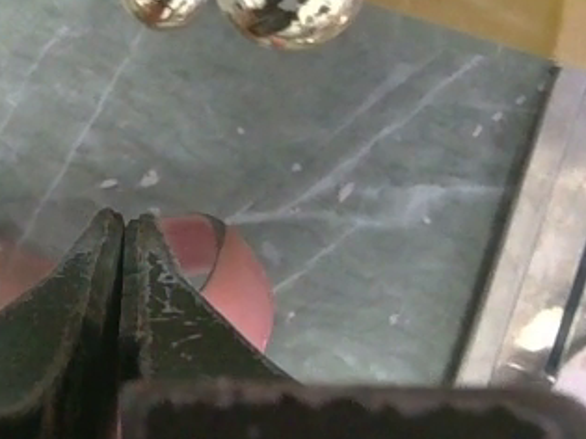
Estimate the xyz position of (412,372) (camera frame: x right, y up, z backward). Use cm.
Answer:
(4.0, -5.3, -29.9)

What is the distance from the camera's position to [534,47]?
0.17 meters

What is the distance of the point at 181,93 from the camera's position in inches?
9.79

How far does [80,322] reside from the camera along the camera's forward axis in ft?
0.30

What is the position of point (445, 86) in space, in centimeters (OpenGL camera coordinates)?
(5.1, 4.6, -28.2)

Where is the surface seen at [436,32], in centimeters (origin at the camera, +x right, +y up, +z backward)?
(4.7, 6.3, -27.7)

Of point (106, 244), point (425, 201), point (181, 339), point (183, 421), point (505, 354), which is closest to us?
point (183, 421)

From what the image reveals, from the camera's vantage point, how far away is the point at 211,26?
0.25 meters

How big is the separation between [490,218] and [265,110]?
0.304 ft

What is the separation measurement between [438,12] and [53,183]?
13.5cm

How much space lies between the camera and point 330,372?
28.7 centimetres

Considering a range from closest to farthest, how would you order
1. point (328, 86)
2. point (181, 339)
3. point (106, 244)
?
1. point (181, 339)
2. point (106, 244)
3. point (328, 86)

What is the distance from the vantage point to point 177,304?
0.10 m

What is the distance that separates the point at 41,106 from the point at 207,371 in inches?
6.86

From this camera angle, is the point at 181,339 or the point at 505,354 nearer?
the point at 181,339

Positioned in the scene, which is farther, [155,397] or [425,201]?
[425,201]

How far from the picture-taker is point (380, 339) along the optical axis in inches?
11.49

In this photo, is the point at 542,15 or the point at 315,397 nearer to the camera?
the point at 315,397

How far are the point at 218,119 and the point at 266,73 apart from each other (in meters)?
0.02

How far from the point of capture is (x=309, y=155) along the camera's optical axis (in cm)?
26.9

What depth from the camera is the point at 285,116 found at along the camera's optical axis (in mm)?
263

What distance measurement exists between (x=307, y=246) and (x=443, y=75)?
0.244 ft
